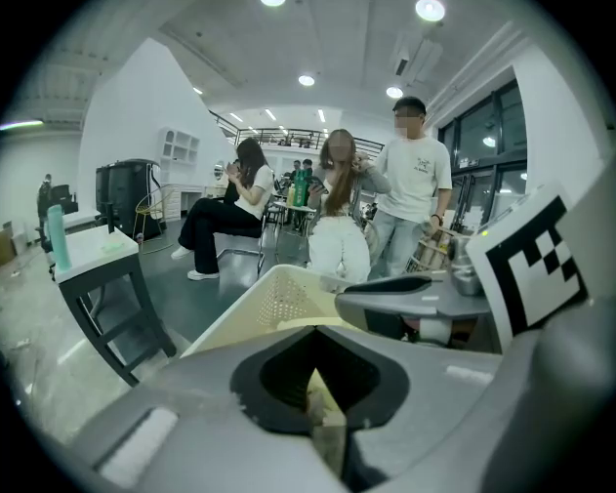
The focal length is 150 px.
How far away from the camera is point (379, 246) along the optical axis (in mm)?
1061

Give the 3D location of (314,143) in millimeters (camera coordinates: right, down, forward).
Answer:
(255, -4123, 5254)

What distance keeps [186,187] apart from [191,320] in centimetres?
322.9

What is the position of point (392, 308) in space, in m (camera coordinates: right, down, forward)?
(0.063, 0.046, 0.094)

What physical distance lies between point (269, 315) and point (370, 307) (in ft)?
0.800

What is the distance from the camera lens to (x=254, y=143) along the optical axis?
41.93 inches

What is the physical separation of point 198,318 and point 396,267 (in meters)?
1.399

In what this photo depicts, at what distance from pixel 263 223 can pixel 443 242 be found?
7.552 feet

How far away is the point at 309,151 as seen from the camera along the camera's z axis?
4.990 meters

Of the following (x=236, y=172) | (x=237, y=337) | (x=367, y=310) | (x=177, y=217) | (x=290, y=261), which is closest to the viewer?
(x=367, y=310)

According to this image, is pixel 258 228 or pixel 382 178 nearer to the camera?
pixel 382 178

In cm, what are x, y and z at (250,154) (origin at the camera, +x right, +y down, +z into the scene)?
(-47.6, -75.9, 106.8)

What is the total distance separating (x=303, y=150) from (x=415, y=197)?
5410mm

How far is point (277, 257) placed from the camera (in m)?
1.849

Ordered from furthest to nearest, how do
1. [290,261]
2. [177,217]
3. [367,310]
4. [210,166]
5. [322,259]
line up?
[210,166] > [177,217] > [290,261] > [322,259] > [367,310]

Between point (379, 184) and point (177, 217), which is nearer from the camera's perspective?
point (379, 184)

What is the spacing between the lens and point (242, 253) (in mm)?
1748

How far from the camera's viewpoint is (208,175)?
3.345m

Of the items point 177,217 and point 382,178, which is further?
point 177,217

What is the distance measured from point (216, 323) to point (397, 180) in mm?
1156

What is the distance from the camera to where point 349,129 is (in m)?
4.698

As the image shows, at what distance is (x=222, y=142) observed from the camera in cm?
351.2

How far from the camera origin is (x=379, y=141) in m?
4.496
